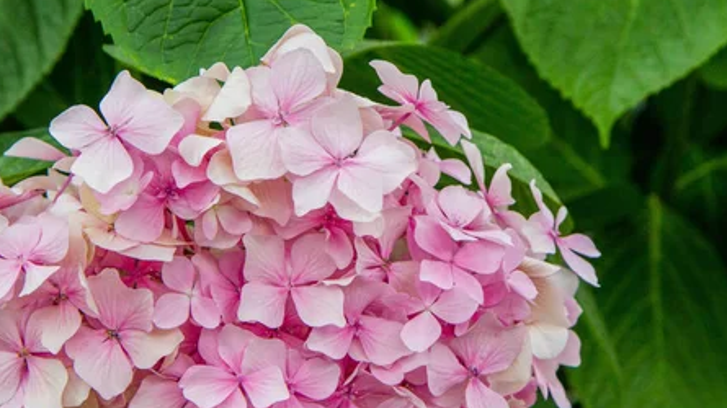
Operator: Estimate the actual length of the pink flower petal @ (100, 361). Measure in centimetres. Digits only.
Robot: 1.6
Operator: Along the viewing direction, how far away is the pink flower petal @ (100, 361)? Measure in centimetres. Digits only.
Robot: 35.7
